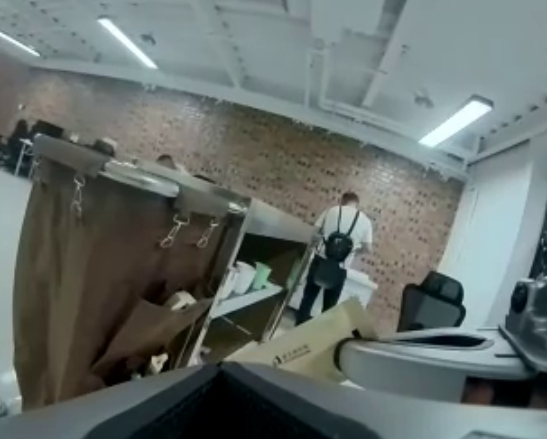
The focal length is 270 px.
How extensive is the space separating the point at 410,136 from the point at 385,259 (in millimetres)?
1575

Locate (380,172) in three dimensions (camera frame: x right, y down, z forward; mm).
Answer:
(1411, -605, 3593)

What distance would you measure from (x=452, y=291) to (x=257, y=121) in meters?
2.91

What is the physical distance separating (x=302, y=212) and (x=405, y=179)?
4.804 feet

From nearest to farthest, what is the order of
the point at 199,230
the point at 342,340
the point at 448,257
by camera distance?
the point at 342,340
the point at 199,230
the point at 448,257

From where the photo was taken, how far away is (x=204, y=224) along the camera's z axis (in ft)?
1.53

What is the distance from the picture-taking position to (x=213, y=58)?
3.27 meters

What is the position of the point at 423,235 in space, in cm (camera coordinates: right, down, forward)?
(200.5, 21.6, 358.4)

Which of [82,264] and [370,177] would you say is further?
[370,177]

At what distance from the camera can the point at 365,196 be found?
140.55 inches

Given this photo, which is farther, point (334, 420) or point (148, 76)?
point (148, 76)

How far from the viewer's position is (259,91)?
3.58 m

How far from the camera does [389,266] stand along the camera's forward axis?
3547mm

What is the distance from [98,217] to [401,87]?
10.586 feet

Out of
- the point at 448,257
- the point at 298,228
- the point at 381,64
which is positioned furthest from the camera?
the point at 448,257

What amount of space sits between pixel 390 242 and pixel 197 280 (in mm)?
3457

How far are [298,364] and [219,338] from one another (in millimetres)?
1033

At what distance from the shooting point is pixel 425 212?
11.805 feet

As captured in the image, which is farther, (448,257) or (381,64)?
(448,257)

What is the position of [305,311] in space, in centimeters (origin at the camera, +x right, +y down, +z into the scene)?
(34.8, 93.0, 275.3)

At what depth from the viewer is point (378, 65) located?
8.227 feet

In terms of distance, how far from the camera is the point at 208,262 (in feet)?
1.85

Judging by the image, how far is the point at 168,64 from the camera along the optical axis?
3.57 meters
